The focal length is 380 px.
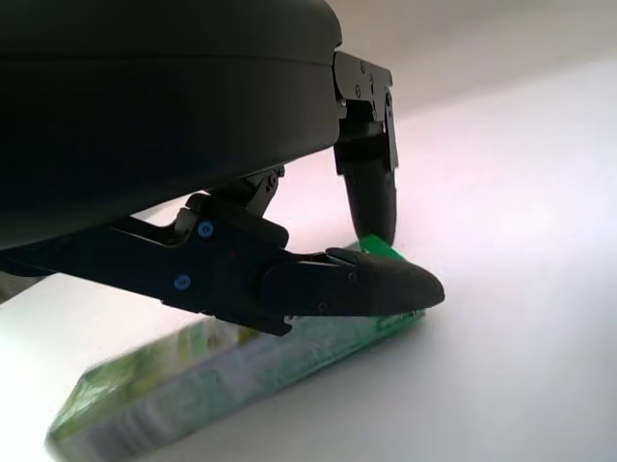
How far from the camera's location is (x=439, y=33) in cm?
47.7

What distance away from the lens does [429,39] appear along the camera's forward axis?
48.6cm

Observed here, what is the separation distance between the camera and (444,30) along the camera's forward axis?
47.3cm

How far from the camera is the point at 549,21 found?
432mm

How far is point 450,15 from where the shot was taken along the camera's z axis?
1.518 ft

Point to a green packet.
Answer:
(232, 370)
